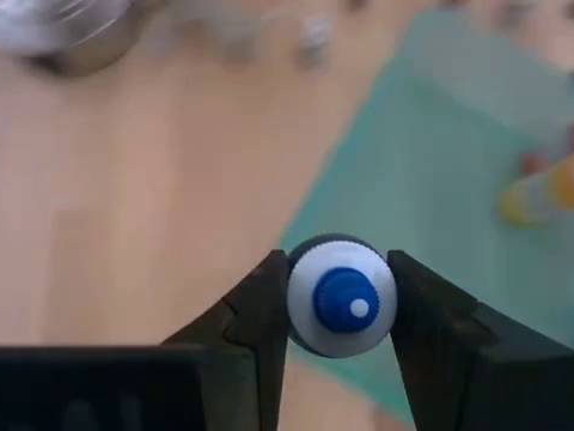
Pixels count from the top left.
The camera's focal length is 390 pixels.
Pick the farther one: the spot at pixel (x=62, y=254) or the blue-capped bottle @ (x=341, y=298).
The spot at pixel (x=62, y=254).
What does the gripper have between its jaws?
A round white object with a blue cap-like centre.
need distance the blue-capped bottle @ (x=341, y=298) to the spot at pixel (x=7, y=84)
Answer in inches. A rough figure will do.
Approximately 14 inches.
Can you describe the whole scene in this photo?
A dark two-jawed gripper is in front of a round white object with a blue cap-like centre, seen end-on. Behind it is a blurry pale wooden-looking surface with a large teal-green area on the right. A yellow and orange item lies on the green area, and a shiny metallic object is at the upper left.
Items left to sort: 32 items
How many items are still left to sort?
32 items
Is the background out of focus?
Yes, it's blurry.
